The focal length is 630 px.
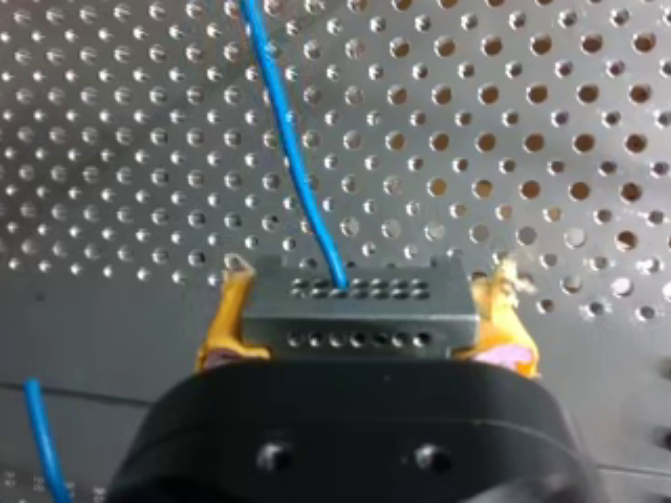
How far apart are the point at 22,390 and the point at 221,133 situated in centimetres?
19.0

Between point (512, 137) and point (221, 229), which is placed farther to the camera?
point (221, 229)

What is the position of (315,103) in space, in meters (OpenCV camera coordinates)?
(-0.009, -0.069, 0.294)

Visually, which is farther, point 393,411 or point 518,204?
point 518,204

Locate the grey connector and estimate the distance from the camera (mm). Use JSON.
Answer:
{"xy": [376, 325], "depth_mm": 115}

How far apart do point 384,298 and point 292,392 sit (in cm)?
4.3

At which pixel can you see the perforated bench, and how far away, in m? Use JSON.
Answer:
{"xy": [596, 135], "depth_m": 0.259}

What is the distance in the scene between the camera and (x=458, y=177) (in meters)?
0.277

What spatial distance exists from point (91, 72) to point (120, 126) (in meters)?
0.032

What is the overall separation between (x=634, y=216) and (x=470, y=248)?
6.8 centimetres

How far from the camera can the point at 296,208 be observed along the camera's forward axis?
30.1 cm

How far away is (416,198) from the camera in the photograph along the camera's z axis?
28.4cm

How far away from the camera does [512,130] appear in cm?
26.9

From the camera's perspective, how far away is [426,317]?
0.373ft

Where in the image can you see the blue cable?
[290,158]

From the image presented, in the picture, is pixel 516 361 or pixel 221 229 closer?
pixel 516 361

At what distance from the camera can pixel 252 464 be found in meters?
0.072

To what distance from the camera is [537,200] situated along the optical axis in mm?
268

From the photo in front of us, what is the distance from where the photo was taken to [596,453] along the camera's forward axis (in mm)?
271

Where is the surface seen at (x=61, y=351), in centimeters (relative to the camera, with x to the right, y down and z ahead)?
(-14.9, 5.4, 34.8)
